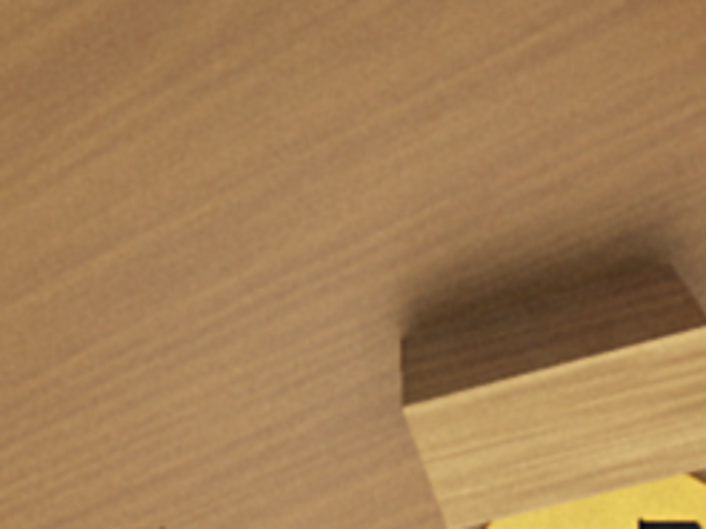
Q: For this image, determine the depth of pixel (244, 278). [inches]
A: Pixel (244, 278) sits about 9.9 inches away.
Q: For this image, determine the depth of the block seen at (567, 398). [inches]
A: The block seen at (567, 398) sits about 8.8 inches away.
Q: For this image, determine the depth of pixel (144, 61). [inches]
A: Pixel (144, 61) sits about 8.8 inches away.
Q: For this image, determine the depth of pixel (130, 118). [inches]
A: Pixel (130, 118) sits about 9.1 inches away.
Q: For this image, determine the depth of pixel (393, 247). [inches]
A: Pixel (393, 247) sits about 9.6 inches away.
